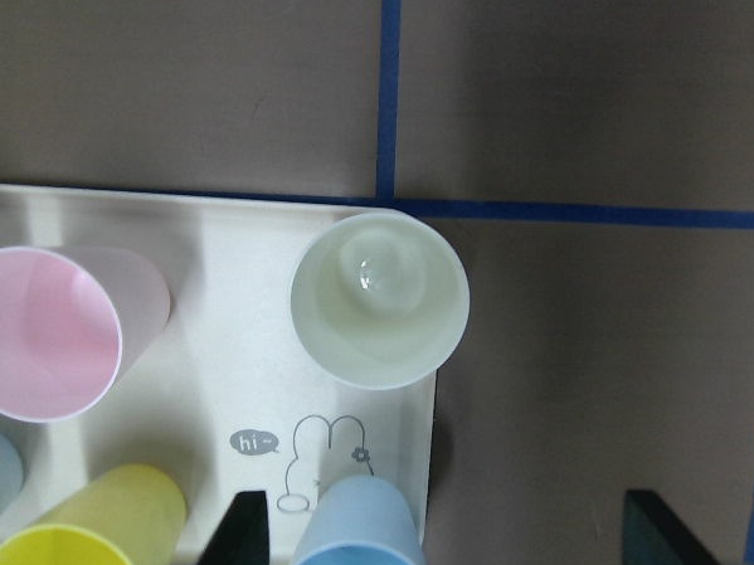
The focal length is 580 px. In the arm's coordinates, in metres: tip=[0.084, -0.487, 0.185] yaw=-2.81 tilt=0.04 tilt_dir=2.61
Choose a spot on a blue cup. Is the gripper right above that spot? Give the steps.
Blue cup: at (343, 558)
Where the gripper would land: (420, 346)
Error right in the image ≈ -0.049 m
Error up in the image ≈ -0.126 m
Image right, in the arm's axes = (cos(yaw), sin(yaw)) = (cos(-2.81), sin(-2.81)) = (-0.946, -0.326)
Image up, in the arm's axes = (-sin(yaw), cos(yaw)) = (0.326, -0.946)
Move = error right × image right + error up × image up = -0.049 × (-0.946, -0.326) + (-0.126) × (0.326, -0.946) = (0.005, 0.135) m
Goal = tip + move = (0.084, -0.487) + (0.005, 0.135) = (0.089, -0.352) m
Distance to move = √(0.005² + 0.135²) = 0.135 m
Lined up (within 0.02 m)? 0.135 ≥ 0.02, so no
